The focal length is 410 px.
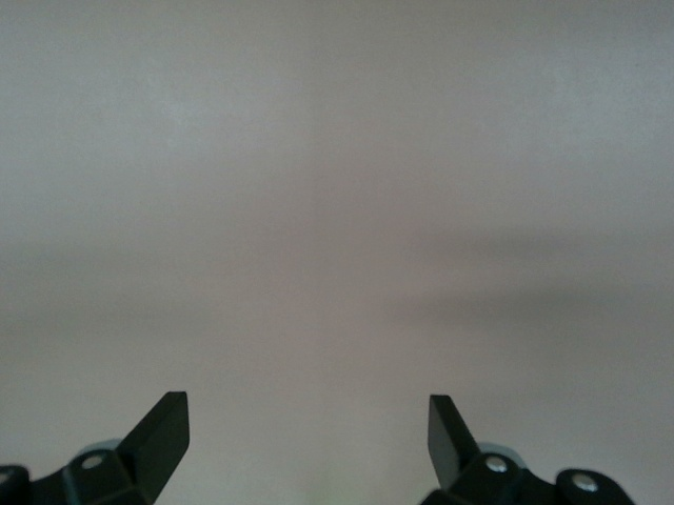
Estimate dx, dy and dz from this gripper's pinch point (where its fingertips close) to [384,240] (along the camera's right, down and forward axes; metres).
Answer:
(0.069, -0.077, 0.359)

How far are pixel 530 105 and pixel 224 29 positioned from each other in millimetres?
373

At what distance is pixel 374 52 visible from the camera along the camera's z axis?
1.563 ft

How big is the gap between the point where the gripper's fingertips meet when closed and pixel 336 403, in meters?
0.437

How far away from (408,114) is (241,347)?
0.376 metres

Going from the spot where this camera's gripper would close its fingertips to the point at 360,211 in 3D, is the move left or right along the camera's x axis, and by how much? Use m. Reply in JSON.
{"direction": "right", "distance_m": 0.037}

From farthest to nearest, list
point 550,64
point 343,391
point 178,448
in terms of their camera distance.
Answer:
point 343,391, point 550,64, point 178,448

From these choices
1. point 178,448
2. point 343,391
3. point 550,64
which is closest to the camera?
point 178,448

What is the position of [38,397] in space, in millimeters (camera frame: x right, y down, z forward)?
(-442, 210, 592)

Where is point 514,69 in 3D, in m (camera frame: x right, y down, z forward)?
(0.205, -0.217, 0.475)

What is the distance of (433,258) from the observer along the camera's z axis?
0.526m

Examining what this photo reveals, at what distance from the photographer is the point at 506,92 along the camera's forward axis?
0.481 meters

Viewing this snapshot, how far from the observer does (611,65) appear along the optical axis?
470mm

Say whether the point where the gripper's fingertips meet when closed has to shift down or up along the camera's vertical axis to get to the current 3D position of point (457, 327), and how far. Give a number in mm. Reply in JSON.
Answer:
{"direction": "down", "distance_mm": 39}

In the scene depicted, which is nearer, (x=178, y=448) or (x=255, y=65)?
(x=178, y=448)

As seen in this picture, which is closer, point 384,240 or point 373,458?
point 384,240

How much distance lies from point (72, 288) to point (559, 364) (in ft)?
2.204

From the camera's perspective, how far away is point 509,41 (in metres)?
0.469

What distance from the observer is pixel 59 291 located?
21.86 inches

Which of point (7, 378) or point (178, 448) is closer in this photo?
point (178, 448)

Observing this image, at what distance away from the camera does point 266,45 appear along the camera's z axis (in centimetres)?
47.9

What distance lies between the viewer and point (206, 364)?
56.9 centimetres

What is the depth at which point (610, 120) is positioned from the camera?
0.483m

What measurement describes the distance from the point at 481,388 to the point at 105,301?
0.530 metres

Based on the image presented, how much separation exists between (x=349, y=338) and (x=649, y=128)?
450 millimetres

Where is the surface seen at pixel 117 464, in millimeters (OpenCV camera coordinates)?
(-59, 56, 108)

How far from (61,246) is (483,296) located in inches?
22.25
